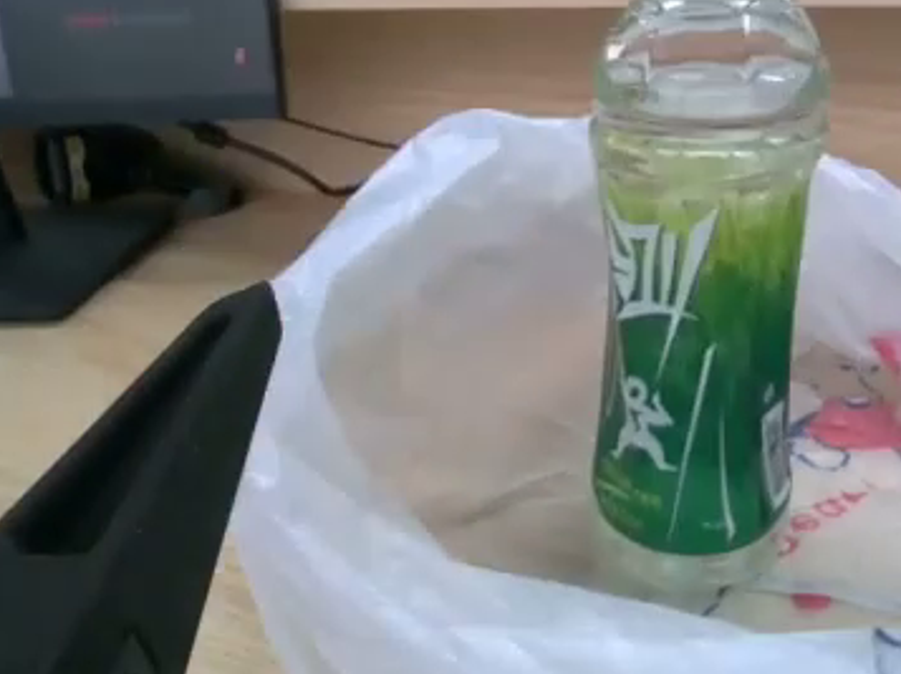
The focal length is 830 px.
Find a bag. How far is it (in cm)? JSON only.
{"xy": [460, 647], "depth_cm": 19.3}
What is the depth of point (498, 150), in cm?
27.8
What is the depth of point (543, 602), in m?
0.219
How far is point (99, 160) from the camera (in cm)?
66.4
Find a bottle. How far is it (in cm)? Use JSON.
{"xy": [712, 66], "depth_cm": 20.7}
